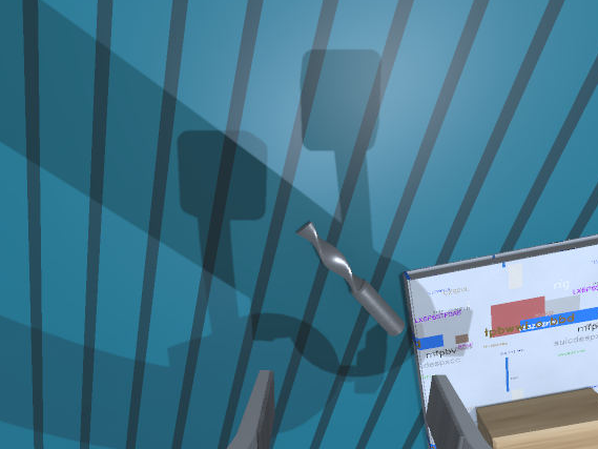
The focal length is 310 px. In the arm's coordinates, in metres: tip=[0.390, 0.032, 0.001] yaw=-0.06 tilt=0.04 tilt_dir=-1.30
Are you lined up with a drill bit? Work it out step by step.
Drill bit: pixel (357, 283)
Spot straight below the gripper: (342, 320)
Offset right in the picture ≈ 0.006 m
Offset up in the picture ≈ 0.028 m
Picture right, in the arm's axes = (cos(yaw), sin(yaw)) = (cos(-0.06), sin(-0.06)) = (0.998, -0.060)
Picture up, in the arm's axes = (-sin(yaw), cos(yaw)) = (0.060, 0.998)
Move = offset right * picture right + offset up * picture up = 0.006 * (0.998, -0.060) + 0.028 * (0.060, 0.998) = (0.008, 0.028) m
New position = tip + move = (0.390, 0.032) + (0.008, 0.028) = (0.398, 0.060) m
Length of the move = sqrt(0.008^2 + 0.028^2) = 0.029 m
Lined up (within 0.02 m)? 0.029 >= 0.02, so no
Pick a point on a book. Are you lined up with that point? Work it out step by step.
Book: pixel (547, 339)
Spot straight below the gripper: (342, 320)
Offset right in the picture ≈ 0.114 m
Offset up in the picture ≈ -0.003 m
Picture right, in the arm's axes = (cos(yaw), sin(yaw)) = (cos(-0.06), sin(-0.06)) = (0.998, -0.060)
Picture up, in the arm's axes = (-sin(yaw), cos(yaw)) = (0.060, 0.998)
Move = offset right * picture right + offset up * picture up = 0.114 * (0.998, -0.060) + (-0.003) * (0.060, 0.998) = (0.114, -0.010) m
New position = tip + move = (0.390, 0.032) + (0.114, -0.010) = (0.504, 0.022) m
Length of the move = sqrt(0.114^2 + (-0.010)^2) = 0.114 m
Lined up (within 0.02 m)? 0.114 >= 0.02, so no
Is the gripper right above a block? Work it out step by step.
Block: pixel (551, 429)
Spot straight below the gripper: (342, 320)
Offset right in the picture ≈ 0.113 m
Offset up in the picture ≈ -0.046 m
Picture right, in the arm's axes = (cos(yaw), sin(yaw)) = (cos(-0.06), sin(-0.06)) = (0.998, -0.060)
Picture up, in the arm's axes = (-sin(yaw), cos(yaw)) = (0.060, 0.998)
Move = offset right * picture right + offset up * picture up = 0.113 * (0.998, -0.060) + (-0.046) * (0.060, 0.998) = (0.110, -0.053) m
New position = tip + move = (0.390, 0.032) + (0.110, -0.053) = (0.500, -0.021) m
Length of the move = sqrt(0.110^2 + (-0.053)^2) = 0.122 m
Lined up (within 0.02 m)? 0.122 >= 0.02, so no
